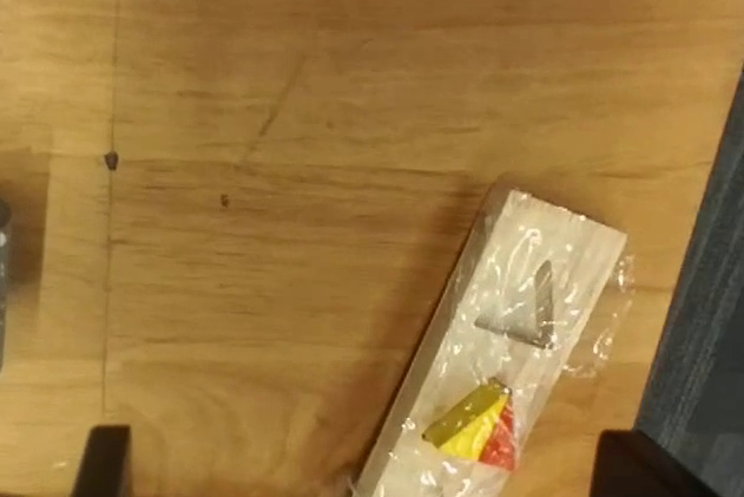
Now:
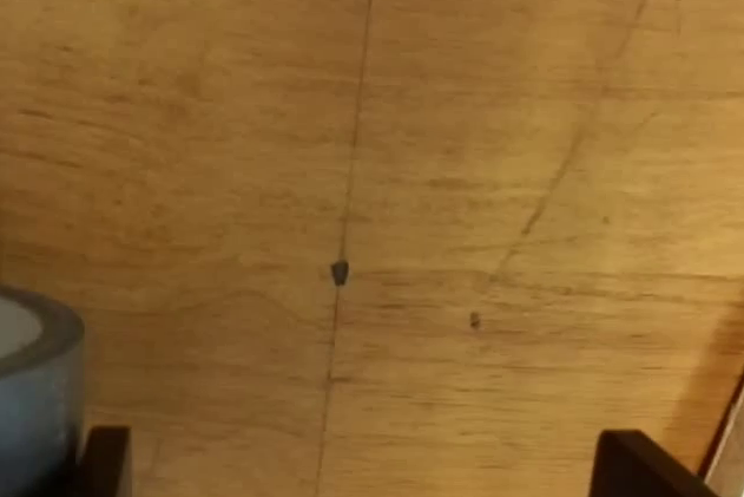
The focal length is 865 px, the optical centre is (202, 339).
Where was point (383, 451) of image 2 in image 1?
[158, 297]
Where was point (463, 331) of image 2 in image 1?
[216, 208]
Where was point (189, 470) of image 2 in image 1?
[6, 303]
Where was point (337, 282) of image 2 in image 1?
[110, 168]
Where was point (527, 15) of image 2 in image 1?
out of view
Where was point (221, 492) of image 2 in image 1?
[32, 320]
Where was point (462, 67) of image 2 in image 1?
[199, 5]
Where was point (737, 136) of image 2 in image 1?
[442, 59]
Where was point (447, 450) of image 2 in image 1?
[210, 298]
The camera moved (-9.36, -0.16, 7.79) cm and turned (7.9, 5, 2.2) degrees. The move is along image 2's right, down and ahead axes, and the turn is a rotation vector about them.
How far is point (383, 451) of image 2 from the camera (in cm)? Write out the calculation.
Match in image 1: (158, 297)
Lens distortion: small
Corrected for the turn = (158, 297) rotated by (-7.9, -5, -2.2) degrees = (82, 420)
Shift in x = 82 - 383 = -301 px
Pixels from centre = 82 - 202 = -120 px
Depth = (focal length · move right - pixels from centre · move ahead) / shift = (865 · (-9.36) - (-120) · 7.79) / (-301) = (-8096.4 - (-934.8)) / (-301) = -7161.6 / (-301) = 23.8 cm
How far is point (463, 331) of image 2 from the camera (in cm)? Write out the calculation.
Match in image 1: (216, 208)
Lens distortion: small
Corrected for the turn = (216, 208) rotated by (-7.9, -5, -2.2) degrees = (138, 329)
Shift in x = 138 - 463 = -325 px
Pixels from centre = 138 - 202 = -64 px
Depth = (focal length · move right - pixels from centre · move ahead) / shift = (865 · (-9.36) - (-64) · 7.79) / (-325) = (-8096.4 - (-498.56)) / (-325) = -7597.84 / (-325) = 23.4 cm
